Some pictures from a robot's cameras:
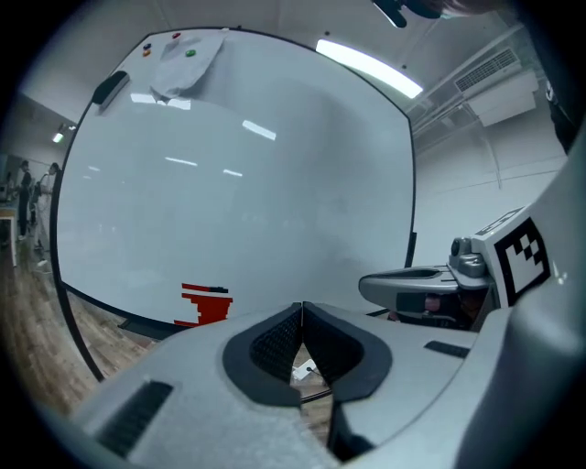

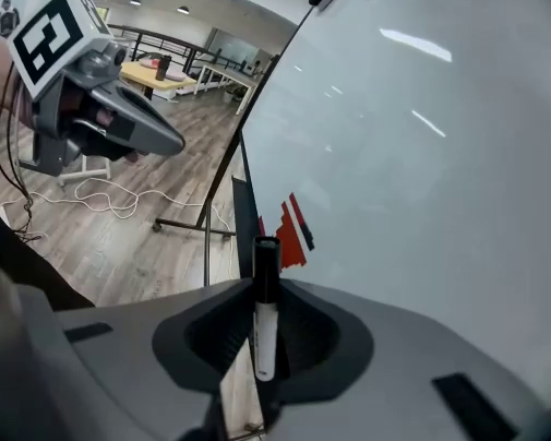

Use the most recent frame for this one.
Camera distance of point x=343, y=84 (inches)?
7.1 in

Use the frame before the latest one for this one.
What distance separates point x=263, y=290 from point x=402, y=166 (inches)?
24.3 in

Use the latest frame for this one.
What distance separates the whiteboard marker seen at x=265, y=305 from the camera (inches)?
4.4 in

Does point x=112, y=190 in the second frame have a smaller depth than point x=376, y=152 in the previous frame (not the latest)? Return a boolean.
false

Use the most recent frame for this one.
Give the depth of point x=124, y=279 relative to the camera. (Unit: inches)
26.6 in

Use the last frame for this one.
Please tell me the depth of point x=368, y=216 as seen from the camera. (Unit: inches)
5.7 in

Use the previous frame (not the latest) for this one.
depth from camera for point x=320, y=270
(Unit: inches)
12.6 in

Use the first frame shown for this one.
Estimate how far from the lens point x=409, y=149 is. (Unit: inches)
17.1 in

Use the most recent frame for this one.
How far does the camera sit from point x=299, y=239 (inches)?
8.6 in

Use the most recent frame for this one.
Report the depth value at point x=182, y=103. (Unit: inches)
86.7 in

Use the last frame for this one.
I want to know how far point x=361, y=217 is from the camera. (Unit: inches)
5.9 in

